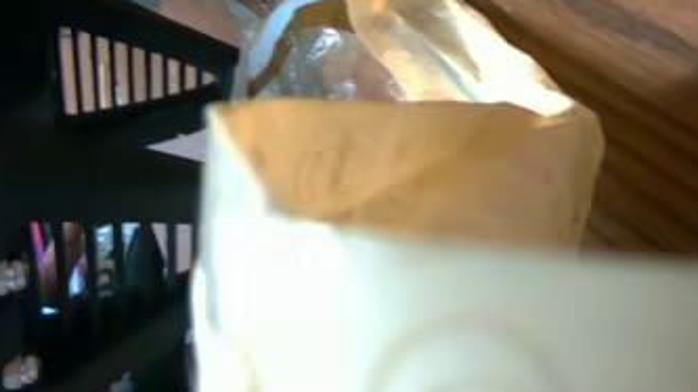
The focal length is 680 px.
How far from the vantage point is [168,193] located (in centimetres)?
12.5

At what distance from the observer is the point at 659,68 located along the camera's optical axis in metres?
0.093

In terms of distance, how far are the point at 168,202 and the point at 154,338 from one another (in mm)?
31

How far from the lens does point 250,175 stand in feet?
0.288

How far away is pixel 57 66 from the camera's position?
0.613 ft

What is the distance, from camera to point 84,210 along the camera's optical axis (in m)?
0.117

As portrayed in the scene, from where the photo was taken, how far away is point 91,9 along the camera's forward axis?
0.605ft

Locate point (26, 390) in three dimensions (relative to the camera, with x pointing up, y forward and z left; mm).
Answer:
(-34, 129, 57)

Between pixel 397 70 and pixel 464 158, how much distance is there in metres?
0.032

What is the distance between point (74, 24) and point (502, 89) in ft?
0.406

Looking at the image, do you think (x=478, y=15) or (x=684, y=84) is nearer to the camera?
(x=684, y=84)

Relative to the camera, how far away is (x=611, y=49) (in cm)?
10.1

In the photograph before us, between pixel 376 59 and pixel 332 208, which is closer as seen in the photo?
pixel 332 208

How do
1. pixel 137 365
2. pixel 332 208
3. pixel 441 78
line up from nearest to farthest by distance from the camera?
pixel 332 208 → pixel 441 78 → pixel 137 365

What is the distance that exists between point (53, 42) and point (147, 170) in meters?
0.082

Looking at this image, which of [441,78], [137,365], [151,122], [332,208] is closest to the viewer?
[332,208]

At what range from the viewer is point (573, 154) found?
95 mm

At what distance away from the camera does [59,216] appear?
0.375 feet

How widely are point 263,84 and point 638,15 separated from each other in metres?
0.075

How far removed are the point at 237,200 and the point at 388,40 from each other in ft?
0.157

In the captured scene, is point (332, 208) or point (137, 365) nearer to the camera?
point (332, 208)

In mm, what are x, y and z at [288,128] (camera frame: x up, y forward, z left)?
(9, 89, 8)

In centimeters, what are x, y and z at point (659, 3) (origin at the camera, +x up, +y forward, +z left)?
(2.7, 9.0, -4.4)
